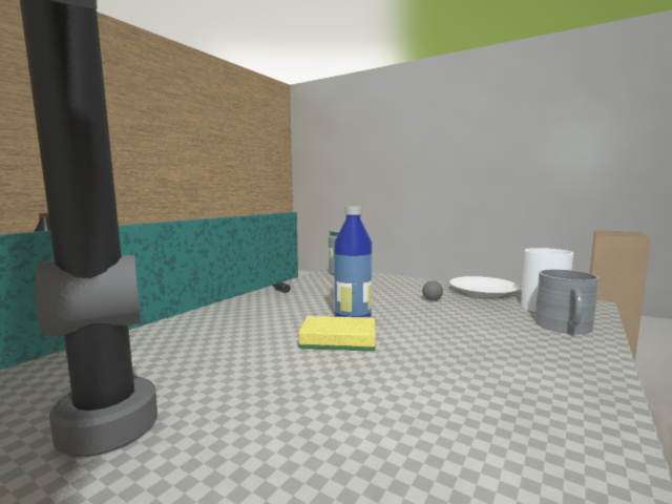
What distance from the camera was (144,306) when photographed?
2.636 ft

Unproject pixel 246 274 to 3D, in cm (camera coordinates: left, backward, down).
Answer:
(25.3, -104.8, 6.4)

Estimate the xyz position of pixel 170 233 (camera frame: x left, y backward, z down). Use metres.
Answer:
(0.374, -0.841, -0.042)

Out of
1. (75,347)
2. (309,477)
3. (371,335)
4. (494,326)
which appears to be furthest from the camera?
(494,326)

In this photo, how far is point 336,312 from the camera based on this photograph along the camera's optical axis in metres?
0.673

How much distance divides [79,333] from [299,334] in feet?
0.939

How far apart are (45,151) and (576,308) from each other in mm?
679

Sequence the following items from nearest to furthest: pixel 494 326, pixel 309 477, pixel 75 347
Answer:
pixel 309 477 < pixel 75 347 < pixel 494 326

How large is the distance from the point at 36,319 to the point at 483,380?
724mm

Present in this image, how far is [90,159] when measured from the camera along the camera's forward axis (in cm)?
31.2

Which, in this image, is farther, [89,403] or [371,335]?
[371,335]

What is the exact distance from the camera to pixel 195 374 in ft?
1.572

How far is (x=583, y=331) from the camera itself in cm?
60.4

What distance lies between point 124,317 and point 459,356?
422 millimetres

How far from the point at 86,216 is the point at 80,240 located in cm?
2.1

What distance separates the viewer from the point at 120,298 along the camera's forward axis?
12.99 inches

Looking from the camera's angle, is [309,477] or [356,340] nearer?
[309,477]

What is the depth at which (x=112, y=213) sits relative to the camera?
33.6 centimetres

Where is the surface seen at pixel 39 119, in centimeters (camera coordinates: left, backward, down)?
(23.9, -30.0, -10.7)

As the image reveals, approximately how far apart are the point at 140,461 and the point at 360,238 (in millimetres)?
431

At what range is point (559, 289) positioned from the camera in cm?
60.6

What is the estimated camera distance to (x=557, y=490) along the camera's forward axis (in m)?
0.291
